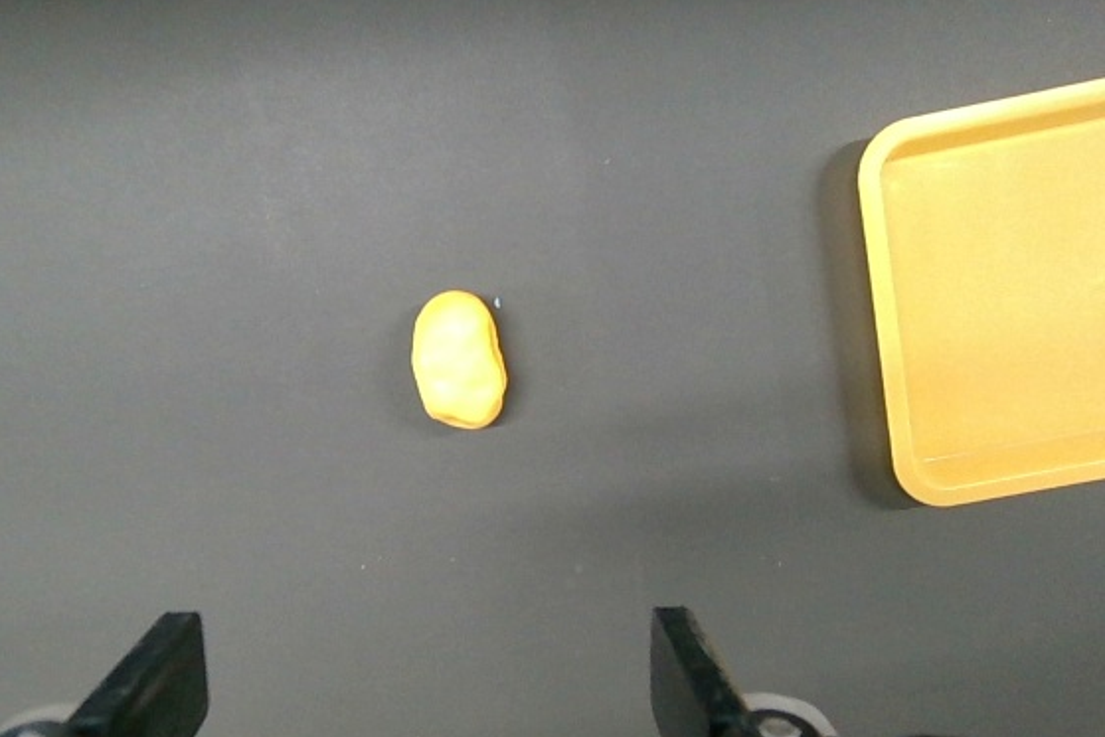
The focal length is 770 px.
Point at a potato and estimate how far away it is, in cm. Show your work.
Location: (459, 358)
Edges: (460, 291), (460, 427)
Size in pixels = 427 - 291 = 136 px
Physical size ≈ 9.0 cm
Distance from the camera = focal length · physical size / size in pixels = 770 · 9.0 / 136 = 51.0 cm
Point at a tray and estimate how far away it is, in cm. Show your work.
Location: (1005, 283)
Edges: (982, 103), (982, 496)
Size in pixels = 496 - 103 = 393 px
Physical size ≈ 26.1 cm
Distance from the camera = focal length · physical size / size in pixels = 770 · 26.1 / 393 = 51.1 cm
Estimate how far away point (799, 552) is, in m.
0.56
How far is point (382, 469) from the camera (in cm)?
55.6
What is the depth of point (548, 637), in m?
0.57
